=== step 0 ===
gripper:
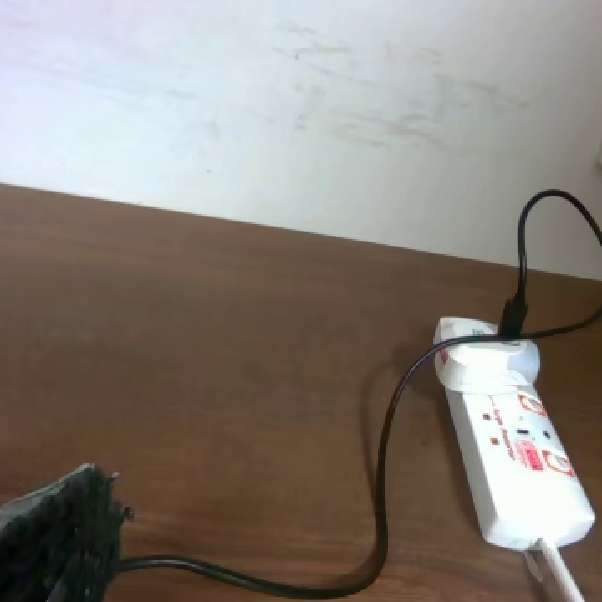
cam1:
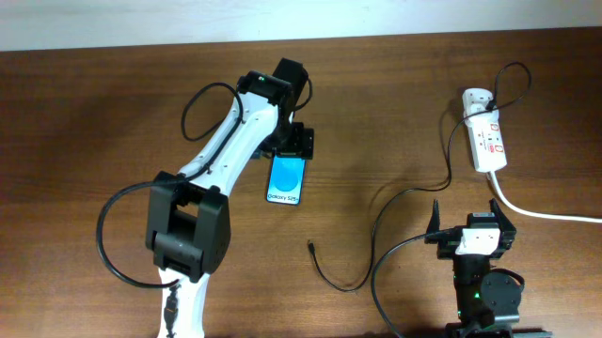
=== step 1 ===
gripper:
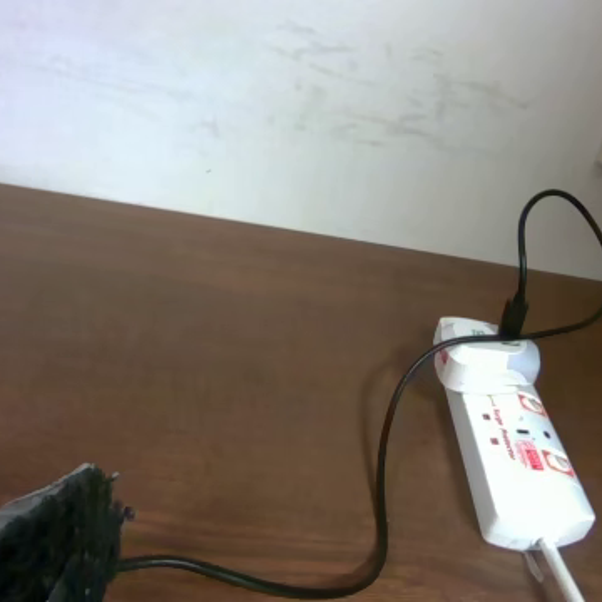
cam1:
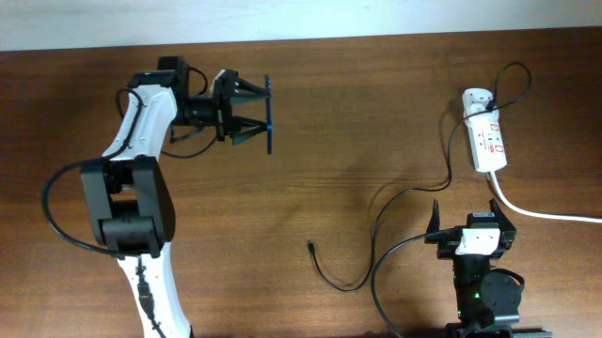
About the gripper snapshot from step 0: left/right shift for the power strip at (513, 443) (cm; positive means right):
+8.6
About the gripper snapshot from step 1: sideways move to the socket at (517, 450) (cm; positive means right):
+8.6
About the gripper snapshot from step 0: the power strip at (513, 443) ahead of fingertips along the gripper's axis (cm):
19.9
